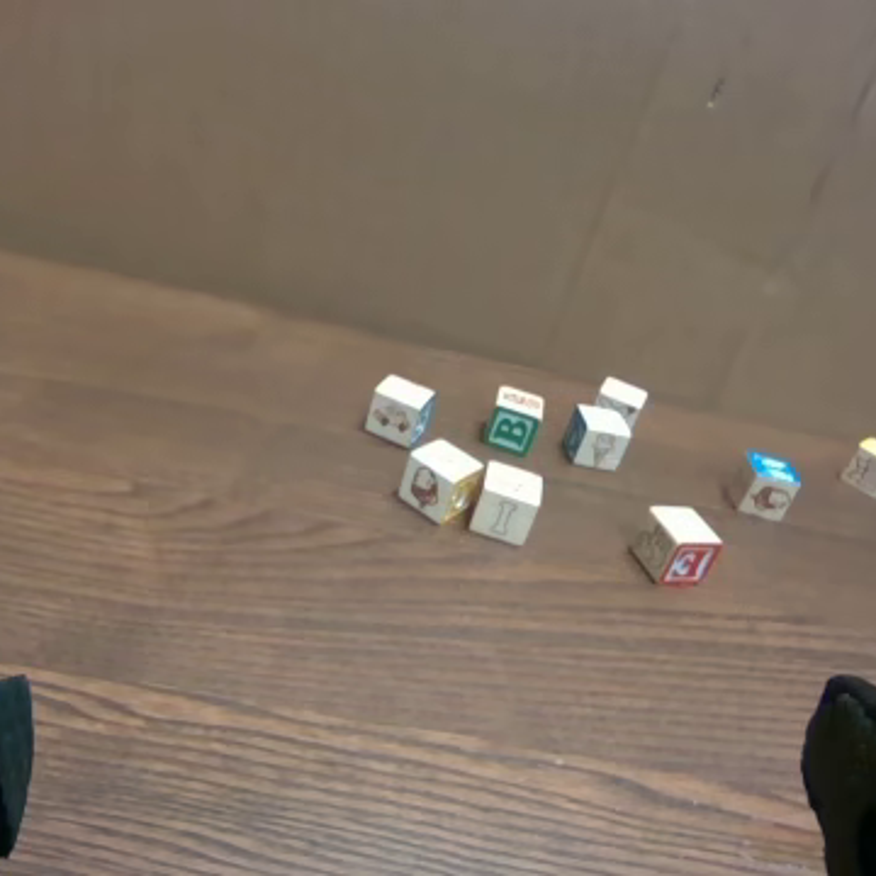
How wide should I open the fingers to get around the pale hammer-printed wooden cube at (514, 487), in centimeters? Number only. 3.0
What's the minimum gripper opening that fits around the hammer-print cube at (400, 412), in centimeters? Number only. 3.6
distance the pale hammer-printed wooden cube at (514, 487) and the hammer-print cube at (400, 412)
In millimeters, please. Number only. 90
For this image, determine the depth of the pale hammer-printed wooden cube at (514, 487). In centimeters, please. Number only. 41.2
